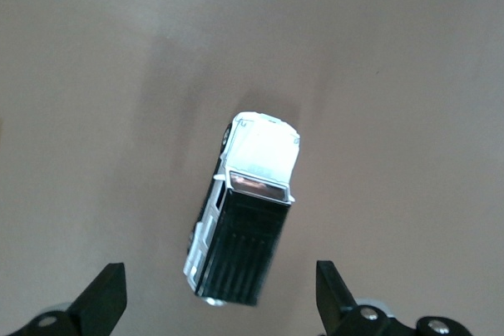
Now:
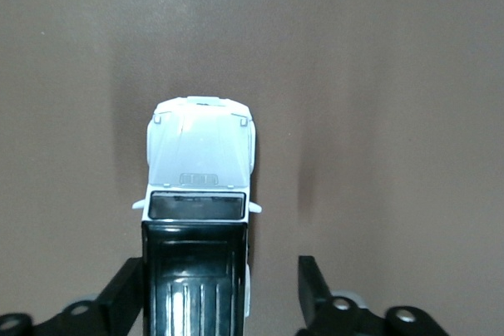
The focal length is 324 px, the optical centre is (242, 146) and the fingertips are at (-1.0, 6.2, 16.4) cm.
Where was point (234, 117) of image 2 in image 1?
[291, 136]
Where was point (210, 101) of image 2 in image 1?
[276, 121]
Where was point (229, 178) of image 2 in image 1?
[279, 174]
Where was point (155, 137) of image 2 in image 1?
[240, 135]
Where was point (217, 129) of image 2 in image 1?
[279, 141]
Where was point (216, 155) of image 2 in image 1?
[275, 157]
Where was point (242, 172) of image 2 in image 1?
[288, 173]
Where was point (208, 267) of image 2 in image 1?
[261, 227]
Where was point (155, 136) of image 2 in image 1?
[240, 134]
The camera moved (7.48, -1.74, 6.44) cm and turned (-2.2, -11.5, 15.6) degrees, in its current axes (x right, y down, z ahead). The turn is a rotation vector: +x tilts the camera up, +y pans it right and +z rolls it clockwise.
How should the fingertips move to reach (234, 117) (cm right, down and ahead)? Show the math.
Match in image 1: (291, 136)
Lens distortion: small
Corrected for the turn = (291, 136) rotated by (2.2, 11.5, -15.6) degrees = (353, 100)
Disparity in x = 353 - 234 = 119 px
Pixels from centre = 353 - 242 = 111 px
Depth = (focal length * move right - pixels from centre * move ahead) / disparity = (324 * 7.48 - 111 * 6.44) / 119 = (2423.52 - 714.84) / 119 = 1708.68 / 119 = 14.4 cm
Right of the camera = (x - centre x) * depth / focal length = (234 - 242) * 14.4 / 324 = -0.4 cm
Down from the camera = (y - centre y) * depth / focal length = (117 - 146) * 14.4 / 324 = -1.3 cm
Offset = (right, down, depth) - fingertips = (-0.4, -1.3, 14.4) - (-1.0, 6.2, 16.4) = (0.6, -7.5, -2.0) cm
If I closed now, would that point be between the fingertips? no
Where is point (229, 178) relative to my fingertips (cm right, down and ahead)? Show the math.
Match in image 1: (279, 174)
Lens distortion: small
Corrected for the turn = (279, 174) rotated by (2.2, 11.5, -15.6) degrees = (351, 142)
Disparity in x = 351 - 229 = 122 px
Pixels from centre = 351 - 242 = 109 px
Depth = (focal length * move right - pixels from centre * move ahead) / disparity = (324 * 7.48 - 109 * 6.44) / 122 = (2423.52 - 701.96) / 122 = 1721.56 / 122 = 14.1 cm
Right of the camera = (x - centre x) * depth / focal length = (229 - 242) * 14.1 / 324 = -0.6 cm
Down from the camera = (y - centre y) * depth / focal length = (178 - 146) * 14.1 / 324 = 1.4 cm
Offset = (right, down, depth) - fingertips = (-0.6, 1.4, 14.1) - (-1.0, 6.2, 16.4) = (0.4, -4.8, -2.3) cm
If I closed now, would that point be between the fingertips? no
